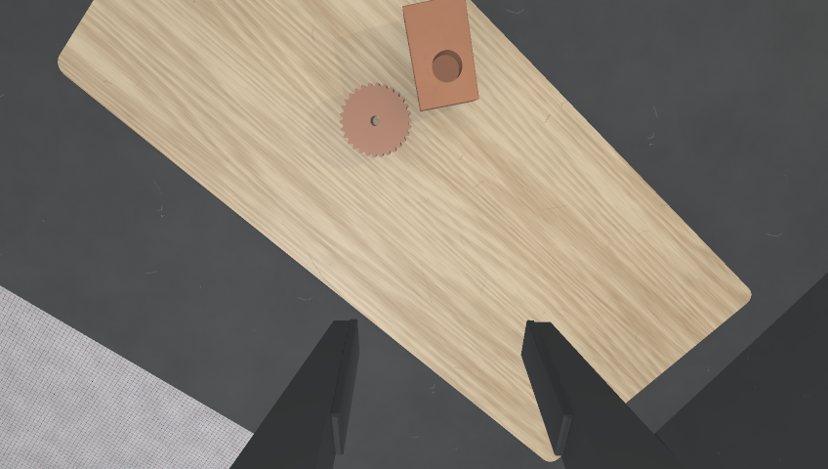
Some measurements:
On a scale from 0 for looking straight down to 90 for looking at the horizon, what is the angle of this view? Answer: 15°
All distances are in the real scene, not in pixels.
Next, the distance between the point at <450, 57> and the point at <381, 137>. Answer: 3 inches
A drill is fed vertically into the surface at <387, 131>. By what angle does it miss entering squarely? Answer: 0°
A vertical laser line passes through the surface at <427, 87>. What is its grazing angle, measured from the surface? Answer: 90°
